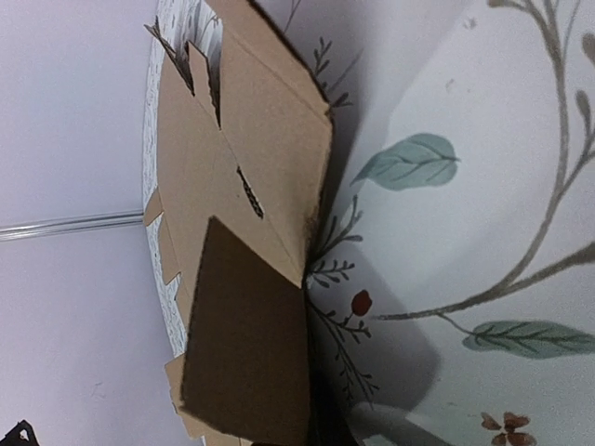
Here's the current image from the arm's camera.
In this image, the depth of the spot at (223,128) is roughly 12.9 centimetres.
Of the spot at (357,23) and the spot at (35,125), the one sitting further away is the spot at (35,125).
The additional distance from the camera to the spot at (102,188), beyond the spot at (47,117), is 22.4 centimetres.
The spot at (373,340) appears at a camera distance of 7.2 centimetres.
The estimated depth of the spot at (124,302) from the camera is 69.5 centimetres.
